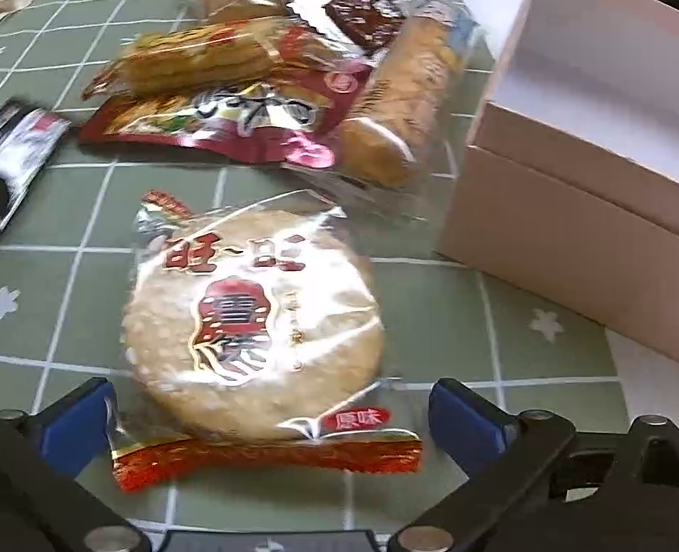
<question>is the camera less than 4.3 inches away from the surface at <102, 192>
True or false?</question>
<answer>false</answer>
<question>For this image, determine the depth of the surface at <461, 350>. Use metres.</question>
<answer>around 0.175 metres</answer>
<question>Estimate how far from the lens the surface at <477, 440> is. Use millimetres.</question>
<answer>around 103 millimetres</answer>
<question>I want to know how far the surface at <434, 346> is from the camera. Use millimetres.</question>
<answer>around 175 millimetres</answer>
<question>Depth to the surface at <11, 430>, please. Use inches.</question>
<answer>around 3.0 inches</answer>
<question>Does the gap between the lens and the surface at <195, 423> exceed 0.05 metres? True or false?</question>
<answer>true</answer>
